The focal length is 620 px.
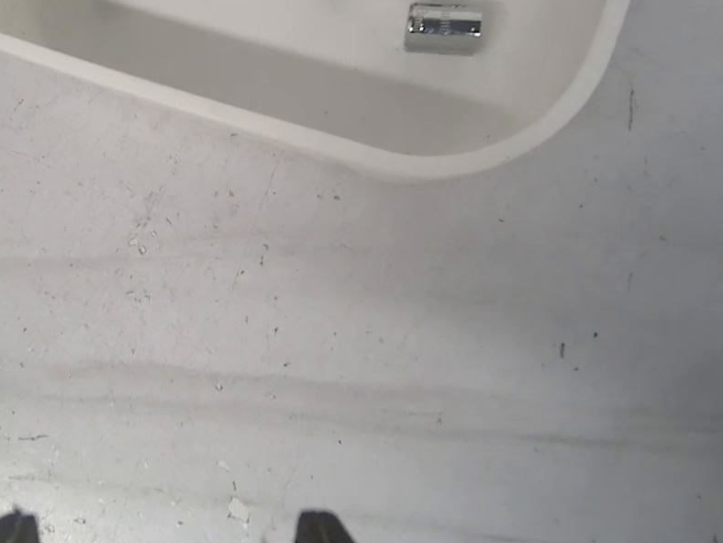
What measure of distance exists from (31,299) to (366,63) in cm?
17.2

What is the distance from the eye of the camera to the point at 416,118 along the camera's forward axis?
256 millimetres

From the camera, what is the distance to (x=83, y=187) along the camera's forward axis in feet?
0.83

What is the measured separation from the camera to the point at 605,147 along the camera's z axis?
0.26 meters

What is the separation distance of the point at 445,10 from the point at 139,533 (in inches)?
8.83

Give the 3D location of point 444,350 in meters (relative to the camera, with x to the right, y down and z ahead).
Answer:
(0.027, 0.026, 0.252)

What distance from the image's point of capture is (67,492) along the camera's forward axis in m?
0.24

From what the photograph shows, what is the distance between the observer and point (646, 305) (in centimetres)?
25.5

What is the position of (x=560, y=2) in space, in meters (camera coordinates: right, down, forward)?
(0.071, -0.096, 0.258)

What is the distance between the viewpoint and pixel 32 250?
249mm

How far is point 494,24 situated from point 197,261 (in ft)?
0.48

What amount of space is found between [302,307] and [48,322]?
110 millimetres

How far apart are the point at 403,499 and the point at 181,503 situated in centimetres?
8.3

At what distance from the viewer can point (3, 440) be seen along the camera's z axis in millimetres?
242

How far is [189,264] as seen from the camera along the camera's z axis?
0.25 metres

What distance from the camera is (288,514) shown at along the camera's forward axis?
0.24 meters

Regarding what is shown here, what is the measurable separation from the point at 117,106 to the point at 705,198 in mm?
224

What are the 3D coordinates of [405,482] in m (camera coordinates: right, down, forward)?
(0.012, 0.070, 0.247)
